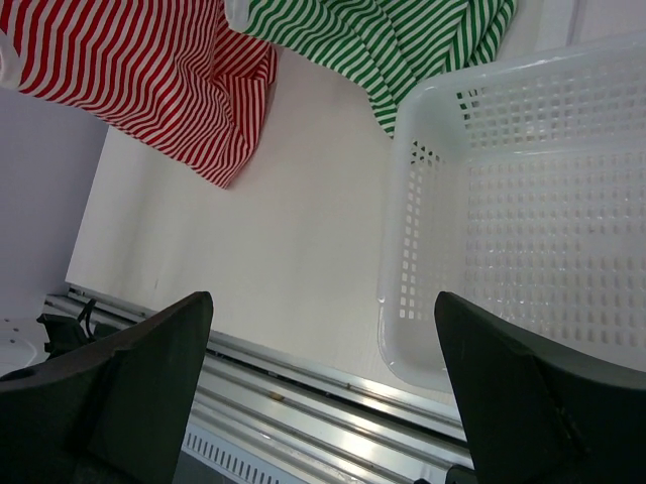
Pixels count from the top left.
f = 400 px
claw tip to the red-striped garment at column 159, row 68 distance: 381 mm.
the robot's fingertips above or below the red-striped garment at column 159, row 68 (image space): Below.
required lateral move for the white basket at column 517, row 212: Right.
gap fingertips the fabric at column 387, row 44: 342 mm.
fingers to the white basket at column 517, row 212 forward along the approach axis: 193 mm.
